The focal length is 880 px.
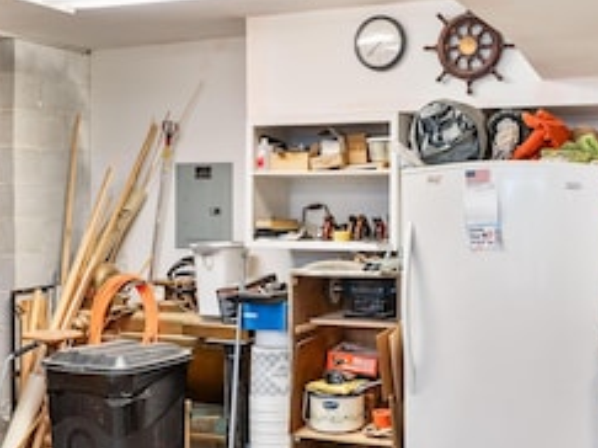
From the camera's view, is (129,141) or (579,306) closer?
(579,306)

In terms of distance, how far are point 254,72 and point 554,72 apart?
1.65m

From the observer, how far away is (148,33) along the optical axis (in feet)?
17.5

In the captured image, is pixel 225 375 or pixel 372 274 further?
pixel 225 375

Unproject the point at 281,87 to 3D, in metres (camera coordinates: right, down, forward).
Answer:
(-0.08, -0.71, 4.71)

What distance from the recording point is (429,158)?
12.7ft

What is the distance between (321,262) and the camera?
4593 millimetres

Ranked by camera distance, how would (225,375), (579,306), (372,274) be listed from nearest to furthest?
(579,306), (372,274), (225,375)

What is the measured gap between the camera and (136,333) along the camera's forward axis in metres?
5.09

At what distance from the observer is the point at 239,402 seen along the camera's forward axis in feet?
15.1

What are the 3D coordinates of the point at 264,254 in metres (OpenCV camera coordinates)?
(-0.18, 0.18, 4.98)

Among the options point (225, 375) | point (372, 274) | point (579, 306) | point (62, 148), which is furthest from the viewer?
point (62, 148)

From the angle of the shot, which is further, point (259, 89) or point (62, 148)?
point (62, 148)

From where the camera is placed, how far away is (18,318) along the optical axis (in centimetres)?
540

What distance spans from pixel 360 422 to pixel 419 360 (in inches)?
21.0

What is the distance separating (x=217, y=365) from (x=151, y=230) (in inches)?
43.5

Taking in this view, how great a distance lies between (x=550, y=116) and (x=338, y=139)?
44.4 inches

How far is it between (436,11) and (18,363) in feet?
10.3

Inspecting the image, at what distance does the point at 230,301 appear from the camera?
4.58 meters

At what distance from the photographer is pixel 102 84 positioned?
592cm

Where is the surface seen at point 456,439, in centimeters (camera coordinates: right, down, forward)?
(66, 90, 362)

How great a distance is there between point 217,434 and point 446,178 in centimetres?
209

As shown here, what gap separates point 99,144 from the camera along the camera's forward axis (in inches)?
233
